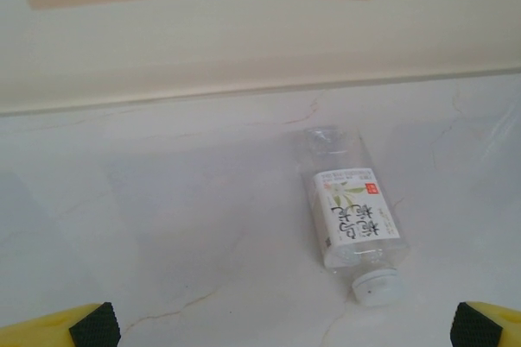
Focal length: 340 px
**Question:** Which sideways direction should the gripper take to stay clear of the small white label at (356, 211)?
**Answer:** left

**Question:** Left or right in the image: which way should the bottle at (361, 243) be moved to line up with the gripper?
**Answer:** left

